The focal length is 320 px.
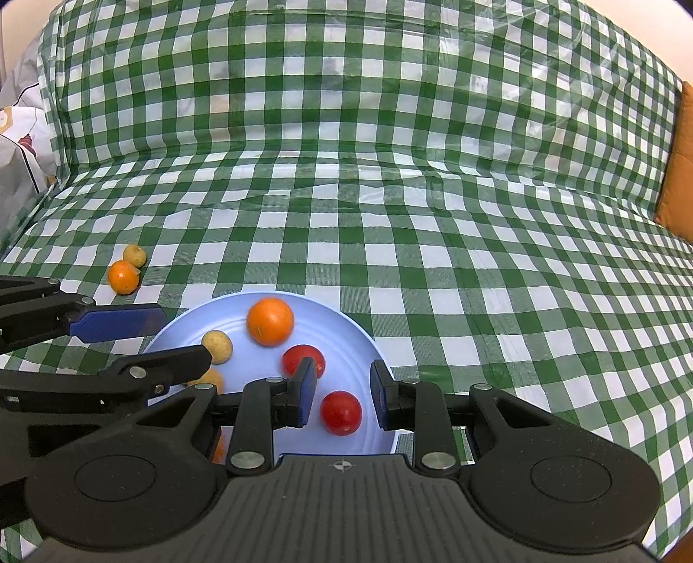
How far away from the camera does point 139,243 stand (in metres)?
0.34

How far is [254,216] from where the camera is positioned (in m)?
0.38

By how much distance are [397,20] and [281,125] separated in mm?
268

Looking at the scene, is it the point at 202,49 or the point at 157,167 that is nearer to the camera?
the point at 202,49

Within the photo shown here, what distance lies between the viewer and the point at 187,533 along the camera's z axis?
0.114 feet

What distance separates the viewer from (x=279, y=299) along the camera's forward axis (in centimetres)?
25.6

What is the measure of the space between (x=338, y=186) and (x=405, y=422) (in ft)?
1.25

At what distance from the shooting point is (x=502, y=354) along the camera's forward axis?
27.7 centimetres

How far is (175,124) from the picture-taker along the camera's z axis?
454mm

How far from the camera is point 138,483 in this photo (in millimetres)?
42

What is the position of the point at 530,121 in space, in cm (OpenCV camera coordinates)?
(34.4, -31.0, 46.1)

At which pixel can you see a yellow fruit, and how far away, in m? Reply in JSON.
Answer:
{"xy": [134, 256], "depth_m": 0.310}

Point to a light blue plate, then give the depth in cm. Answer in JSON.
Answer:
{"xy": [347, 338], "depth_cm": 26.0}

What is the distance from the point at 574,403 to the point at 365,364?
0.21 meters

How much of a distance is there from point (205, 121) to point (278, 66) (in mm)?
153

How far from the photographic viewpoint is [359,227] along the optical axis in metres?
0.38

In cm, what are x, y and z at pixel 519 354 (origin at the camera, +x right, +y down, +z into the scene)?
(17.1, 6.2, 27.7)

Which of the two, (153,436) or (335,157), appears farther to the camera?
(335,157)

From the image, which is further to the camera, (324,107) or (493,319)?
(324,107)
